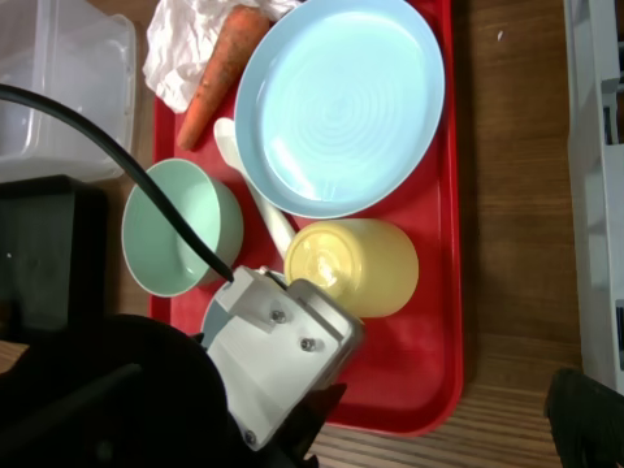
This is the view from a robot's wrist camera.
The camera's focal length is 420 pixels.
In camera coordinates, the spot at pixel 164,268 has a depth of 16.3 inches.
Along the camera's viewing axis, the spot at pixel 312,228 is 10.2 inches out.
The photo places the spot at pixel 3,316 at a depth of 21.7 inches.
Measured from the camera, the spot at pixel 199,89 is 15.6 inches away.
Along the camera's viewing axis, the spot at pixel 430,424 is 10.9 inches out.
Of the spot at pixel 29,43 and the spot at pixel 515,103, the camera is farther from the spot at pixel 29,43.
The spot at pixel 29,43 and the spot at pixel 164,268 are 14.3 inches apart.
